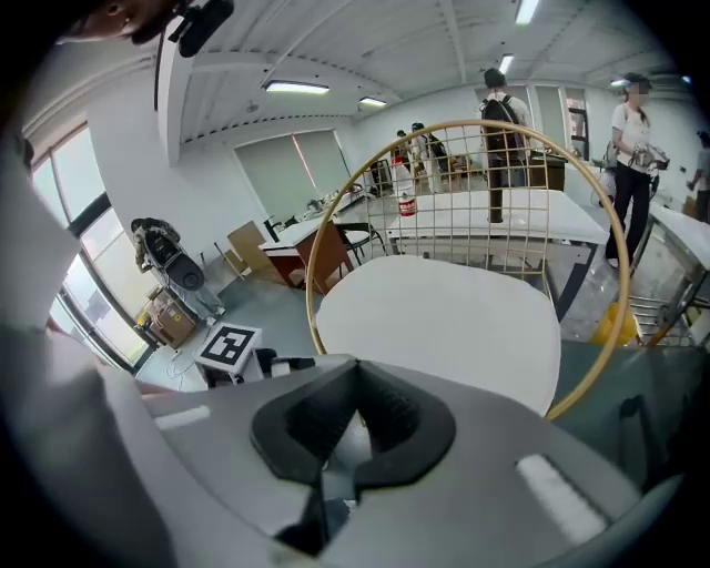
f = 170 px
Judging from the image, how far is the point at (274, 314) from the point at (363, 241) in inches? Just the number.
42.8

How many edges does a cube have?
A cube has twelve edges.

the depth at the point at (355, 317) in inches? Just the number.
12.0

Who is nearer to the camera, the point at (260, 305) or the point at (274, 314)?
point at (274, 314)

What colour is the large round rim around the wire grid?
Gold.

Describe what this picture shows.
A wide-angle view past a gripper's dark jaws shows a chair with a pale seat and a wire back, with white tables, windows and several people standing around the room behind it.

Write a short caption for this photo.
A gripper reaches toward a round-backed wire chair in a bright room where several people are working.

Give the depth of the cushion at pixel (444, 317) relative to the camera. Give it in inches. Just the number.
9.5

